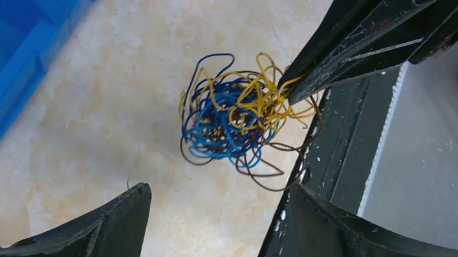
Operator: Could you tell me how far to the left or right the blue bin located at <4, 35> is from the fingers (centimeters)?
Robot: 19.6 cm left
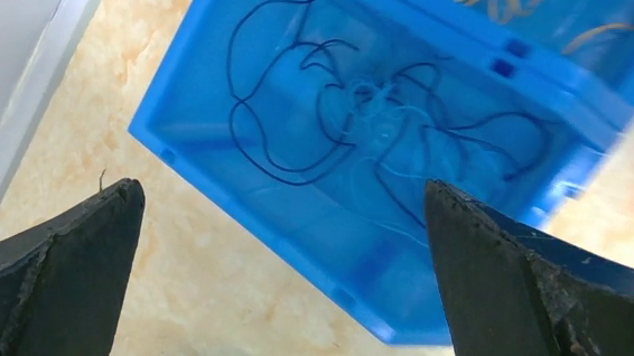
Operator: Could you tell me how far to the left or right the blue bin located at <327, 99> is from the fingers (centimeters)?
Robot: 3.5 cm right
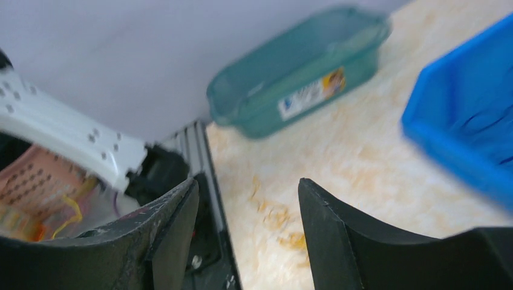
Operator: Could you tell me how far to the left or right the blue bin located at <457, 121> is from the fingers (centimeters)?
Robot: 26.8 cm right
